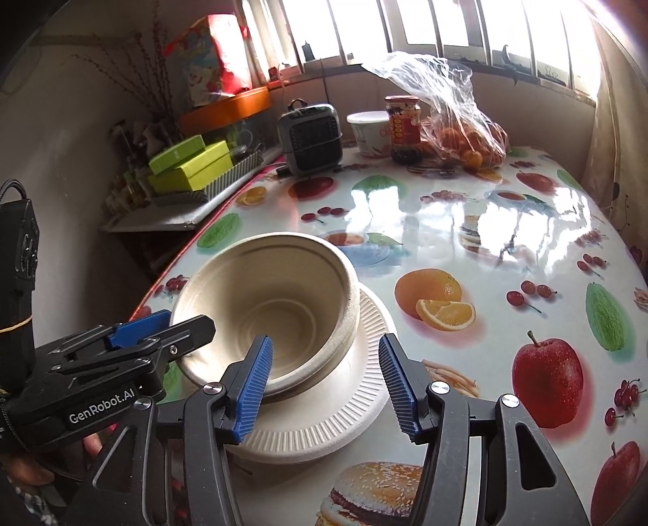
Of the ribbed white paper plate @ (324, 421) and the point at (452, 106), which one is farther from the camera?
point at (452, 106)
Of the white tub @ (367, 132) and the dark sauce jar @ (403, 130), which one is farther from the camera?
white tub
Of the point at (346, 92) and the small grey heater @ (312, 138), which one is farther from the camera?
point at (346, 92)
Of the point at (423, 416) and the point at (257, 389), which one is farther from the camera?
point at (257, 389)
